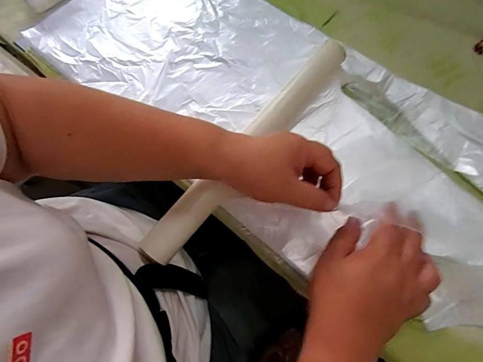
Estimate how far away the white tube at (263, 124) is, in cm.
39.0
